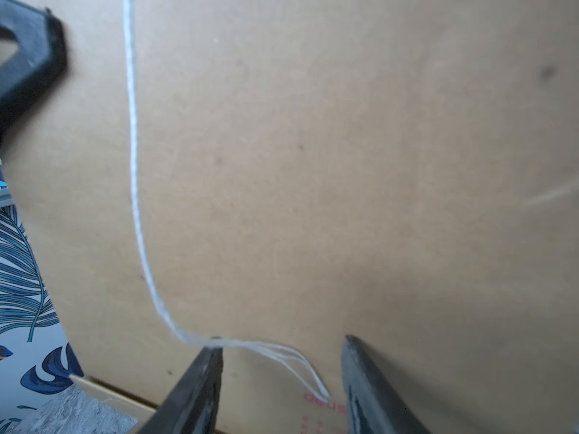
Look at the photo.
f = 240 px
| farther target (the spot at (135,357), the spot at (247,383)) | spot at (135,357) |
| the spot at (469,415) to the spot at (194,20) straight line (centimeters) | 16.2 |
| the spot at (258,299) depth (from camera) (centimeters) | 10.5 |
| more remote of the spot at (347,99) and the spot at (469,415) | spot at (469,415) |
| more remote of the spot at (194,20) and the spot at (148,352) | spot at (148,352) |
